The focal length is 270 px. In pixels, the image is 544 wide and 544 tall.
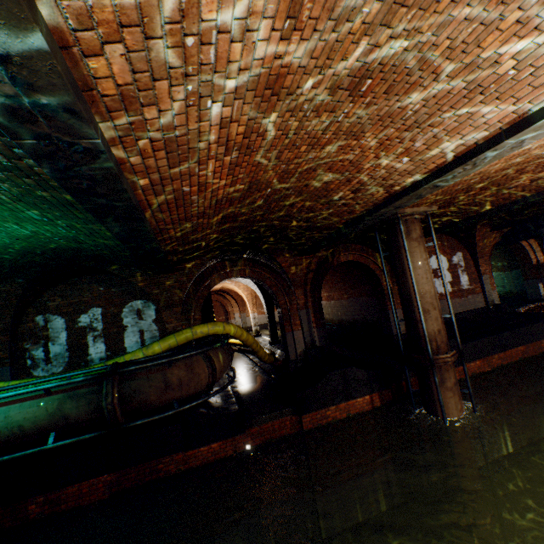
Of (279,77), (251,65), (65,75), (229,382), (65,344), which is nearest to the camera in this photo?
(65,75)

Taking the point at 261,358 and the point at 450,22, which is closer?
the point at 450,22

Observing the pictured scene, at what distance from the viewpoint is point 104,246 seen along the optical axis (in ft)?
18.9

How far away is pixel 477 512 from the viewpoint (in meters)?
7.25

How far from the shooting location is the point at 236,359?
16.0 metres

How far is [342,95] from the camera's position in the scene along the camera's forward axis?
9.09 feet

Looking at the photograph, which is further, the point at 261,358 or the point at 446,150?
the point at 261,358

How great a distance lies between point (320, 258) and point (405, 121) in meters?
7.61

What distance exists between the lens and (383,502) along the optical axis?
8.62 meters

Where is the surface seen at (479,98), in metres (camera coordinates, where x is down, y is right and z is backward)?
(-1.87, 2.23, -2.92)

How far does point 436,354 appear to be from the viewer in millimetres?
7684

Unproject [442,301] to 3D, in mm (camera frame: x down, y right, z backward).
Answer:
(1421, 8258, -13180)

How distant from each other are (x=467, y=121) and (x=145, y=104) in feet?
11.6

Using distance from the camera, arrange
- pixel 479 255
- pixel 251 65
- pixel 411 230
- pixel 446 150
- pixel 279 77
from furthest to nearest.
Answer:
pixel 479 255, pixel 411 230, pixel 446 150, pixel 279 77, pixel 251 65

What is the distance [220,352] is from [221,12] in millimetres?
6785

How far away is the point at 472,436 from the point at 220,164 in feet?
27.2

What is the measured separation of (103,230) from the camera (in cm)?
457

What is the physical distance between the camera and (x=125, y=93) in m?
1.95

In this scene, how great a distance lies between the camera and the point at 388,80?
8.71 feet

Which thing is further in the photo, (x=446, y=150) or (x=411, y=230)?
(x=411, y=230)

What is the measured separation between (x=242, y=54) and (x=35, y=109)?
1436mm

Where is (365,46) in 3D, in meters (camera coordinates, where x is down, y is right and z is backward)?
(-1.86, 0.77, -2.24)

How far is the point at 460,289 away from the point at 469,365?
15.3 ft
